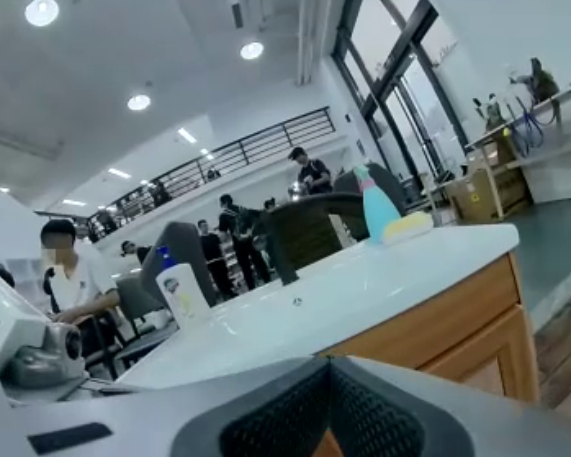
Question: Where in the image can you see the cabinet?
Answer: <470, 321>

